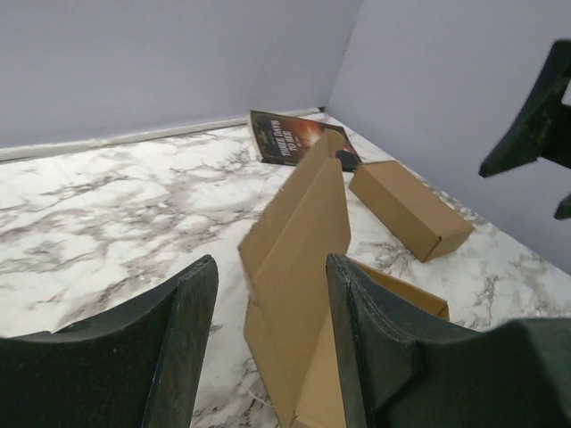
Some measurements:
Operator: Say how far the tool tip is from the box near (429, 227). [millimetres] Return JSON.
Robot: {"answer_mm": 398}
